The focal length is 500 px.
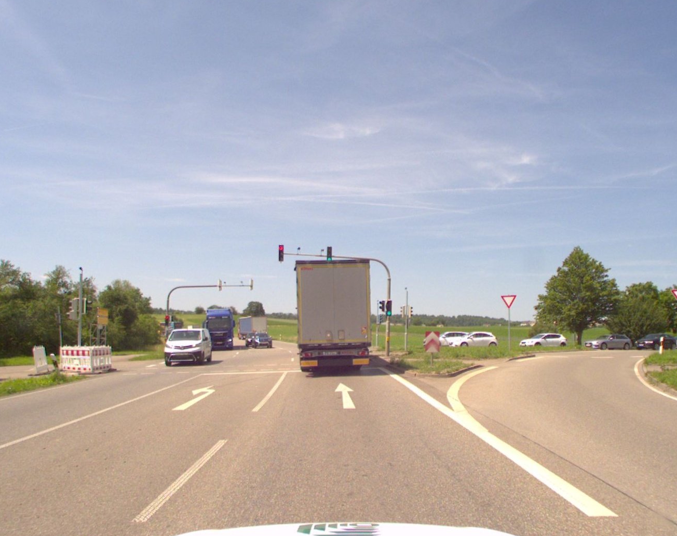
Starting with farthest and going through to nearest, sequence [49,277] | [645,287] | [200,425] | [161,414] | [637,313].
[645,287]
[637,313]
[49,277]
[161,414]
[200,425]

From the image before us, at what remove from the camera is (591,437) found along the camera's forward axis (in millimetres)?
7115

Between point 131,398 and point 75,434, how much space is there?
4.62 meters

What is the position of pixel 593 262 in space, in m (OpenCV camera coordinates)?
(27.14, -0.36, 54.59)

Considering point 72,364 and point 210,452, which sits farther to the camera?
point 72,364

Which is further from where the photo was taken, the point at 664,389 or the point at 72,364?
the point at 72,364

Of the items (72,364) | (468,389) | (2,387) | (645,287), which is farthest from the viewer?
(645,287)

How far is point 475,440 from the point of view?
686cm

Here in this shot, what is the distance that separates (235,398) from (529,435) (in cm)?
695

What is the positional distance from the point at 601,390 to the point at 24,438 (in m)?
13.2

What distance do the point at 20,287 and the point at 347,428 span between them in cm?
3673

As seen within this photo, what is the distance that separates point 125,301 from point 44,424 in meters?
50.1

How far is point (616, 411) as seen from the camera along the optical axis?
963 cm

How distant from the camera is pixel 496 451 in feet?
20.3

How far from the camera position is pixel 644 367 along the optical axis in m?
22.0

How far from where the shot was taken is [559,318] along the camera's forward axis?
55.0 metres

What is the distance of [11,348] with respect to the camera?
1306 inches

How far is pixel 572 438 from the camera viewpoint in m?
6.96

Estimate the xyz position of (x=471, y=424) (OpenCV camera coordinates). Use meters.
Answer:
(2.17, 2.54, 8.06)

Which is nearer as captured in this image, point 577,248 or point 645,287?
point 577,248

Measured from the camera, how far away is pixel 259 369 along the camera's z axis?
20896 mm

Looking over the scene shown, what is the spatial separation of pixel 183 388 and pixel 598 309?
51096 mm

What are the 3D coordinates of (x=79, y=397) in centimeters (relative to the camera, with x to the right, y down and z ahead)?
(-659, 326, 1238)
